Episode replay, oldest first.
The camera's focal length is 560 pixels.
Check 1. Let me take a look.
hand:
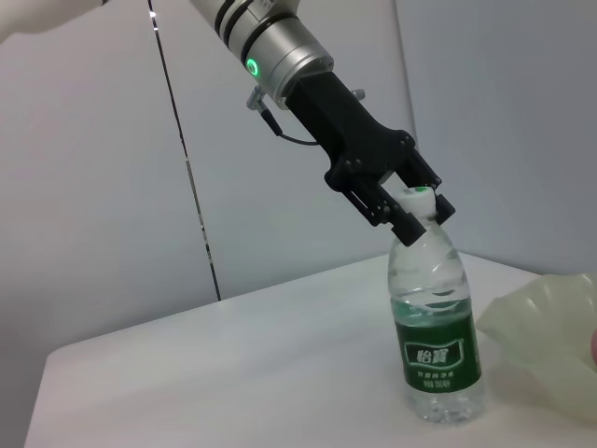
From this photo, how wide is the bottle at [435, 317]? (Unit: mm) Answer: 60 millimetres
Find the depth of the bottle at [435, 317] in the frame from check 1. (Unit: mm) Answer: 417 millimetres
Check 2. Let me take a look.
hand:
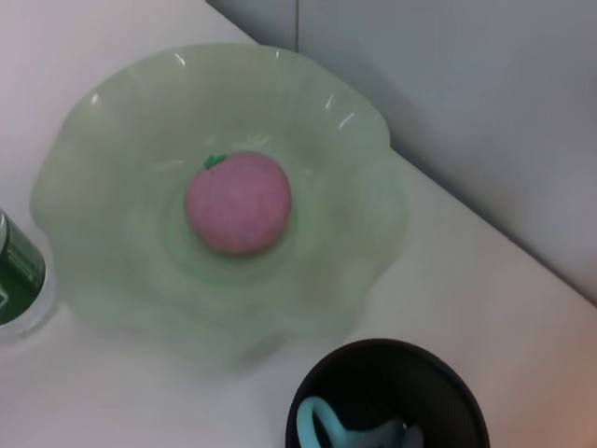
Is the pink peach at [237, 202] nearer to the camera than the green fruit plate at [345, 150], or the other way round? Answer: the pink peach
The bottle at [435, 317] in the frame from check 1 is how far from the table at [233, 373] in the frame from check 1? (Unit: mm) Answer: 259 millimetres
